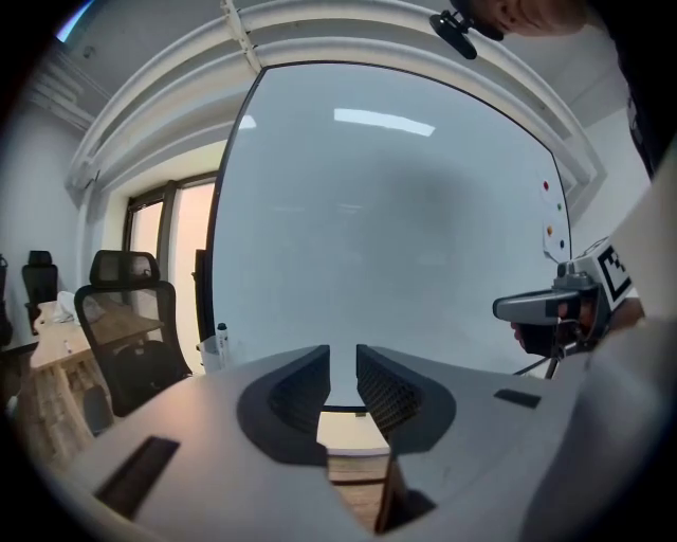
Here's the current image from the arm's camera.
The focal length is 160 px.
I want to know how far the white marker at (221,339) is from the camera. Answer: 0.205 m
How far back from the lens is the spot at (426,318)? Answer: 0.269 m
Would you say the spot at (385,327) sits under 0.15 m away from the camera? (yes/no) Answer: no
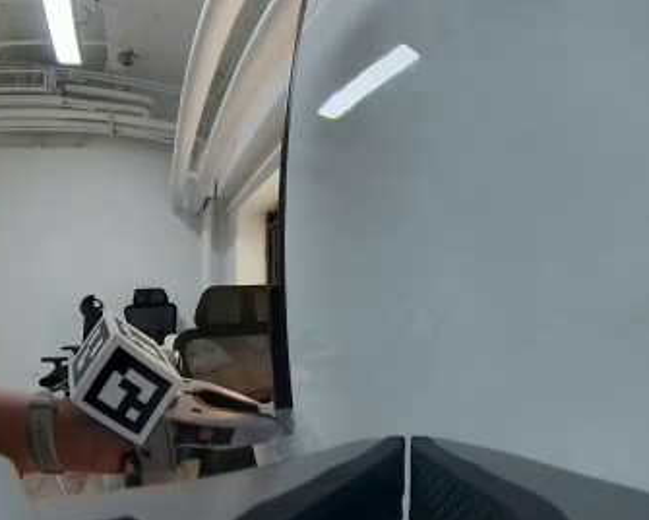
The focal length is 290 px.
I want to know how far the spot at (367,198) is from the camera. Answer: 0.250 m
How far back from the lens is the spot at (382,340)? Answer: 0.224 m
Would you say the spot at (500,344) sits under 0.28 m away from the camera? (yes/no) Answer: yes
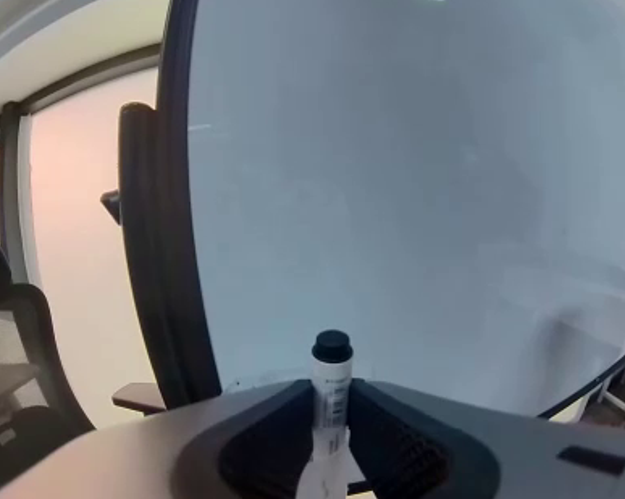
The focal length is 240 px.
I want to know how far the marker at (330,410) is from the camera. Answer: 0.090 m
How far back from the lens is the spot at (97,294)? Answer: 0.793 m
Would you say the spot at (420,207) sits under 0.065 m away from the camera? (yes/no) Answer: no
